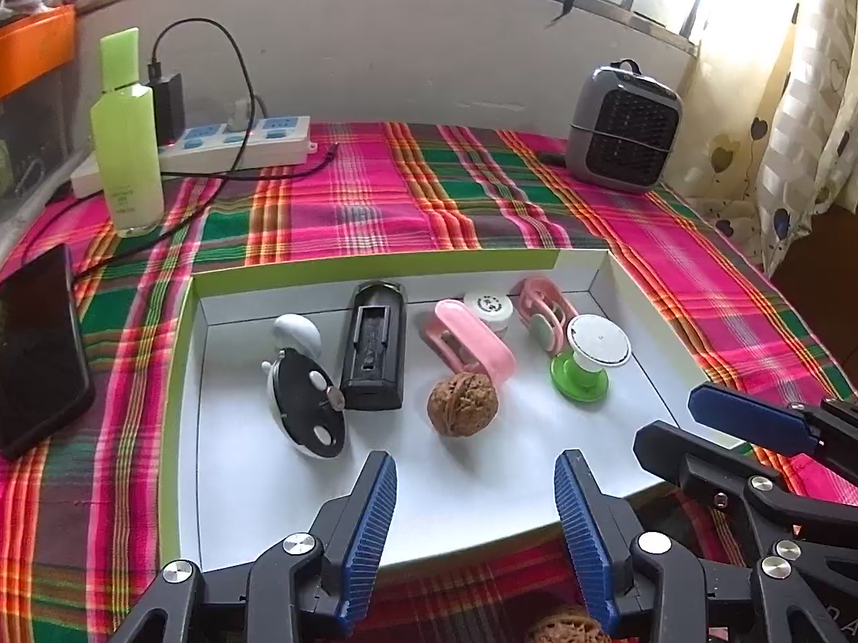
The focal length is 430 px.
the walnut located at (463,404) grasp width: 30 mm
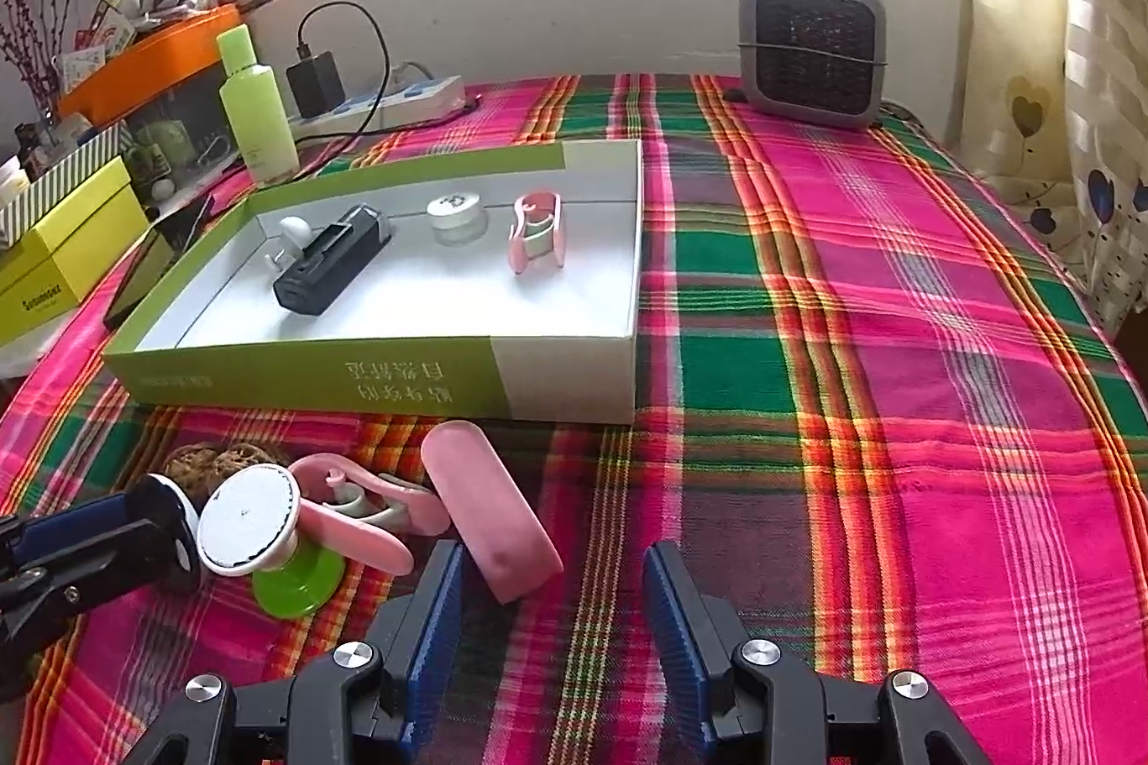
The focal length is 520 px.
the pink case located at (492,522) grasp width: 18 mm
